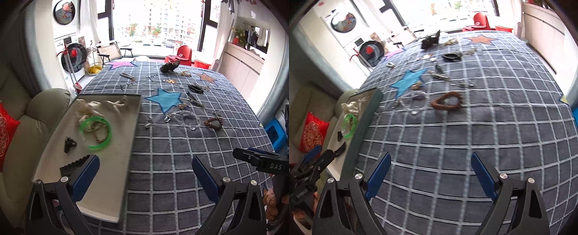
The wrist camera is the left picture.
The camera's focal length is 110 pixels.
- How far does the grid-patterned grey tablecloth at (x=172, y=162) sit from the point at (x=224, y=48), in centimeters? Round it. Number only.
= 240
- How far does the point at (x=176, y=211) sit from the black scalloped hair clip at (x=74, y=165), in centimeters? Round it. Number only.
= 21
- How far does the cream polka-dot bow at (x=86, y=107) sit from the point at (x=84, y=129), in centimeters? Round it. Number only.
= 6
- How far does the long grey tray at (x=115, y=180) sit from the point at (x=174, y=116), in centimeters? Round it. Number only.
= 22
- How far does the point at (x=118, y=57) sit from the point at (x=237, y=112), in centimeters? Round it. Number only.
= 183
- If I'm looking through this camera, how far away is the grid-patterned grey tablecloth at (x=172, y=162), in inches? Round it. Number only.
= 8
